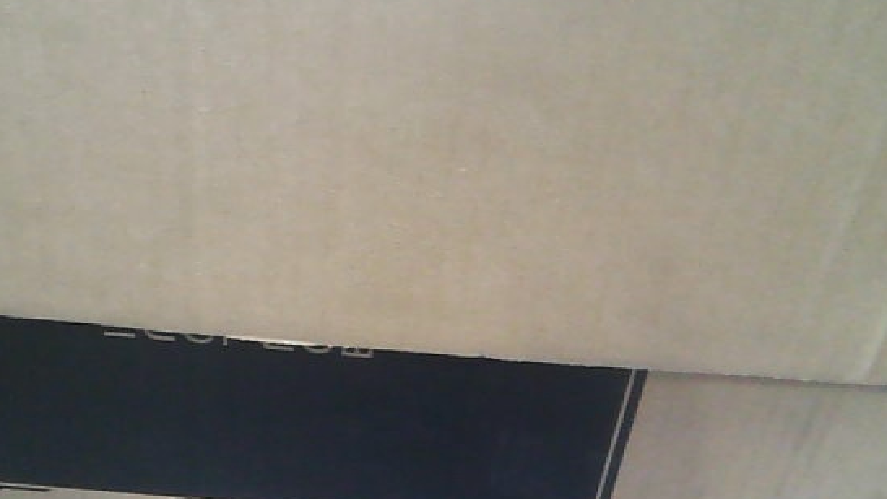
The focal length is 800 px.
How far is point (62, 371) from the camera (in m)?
0.256
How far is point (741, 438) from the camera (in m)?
0.256
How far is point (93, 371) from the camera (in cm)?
25.6
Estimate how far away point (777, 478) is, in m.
0.263
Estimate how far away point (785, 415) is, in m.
0.251
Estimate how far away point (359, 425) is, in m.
0.263
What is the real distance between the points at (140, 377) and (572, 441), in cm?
14.1
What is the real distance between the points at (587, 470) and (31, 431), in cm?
18.8
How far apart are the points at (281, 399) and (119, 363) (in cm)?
5.2
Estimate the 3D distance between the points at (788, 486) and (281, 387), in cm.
17.1
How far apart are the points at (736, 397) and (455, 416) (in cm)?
8.8
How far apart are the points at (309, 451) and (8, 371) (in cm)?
10.0
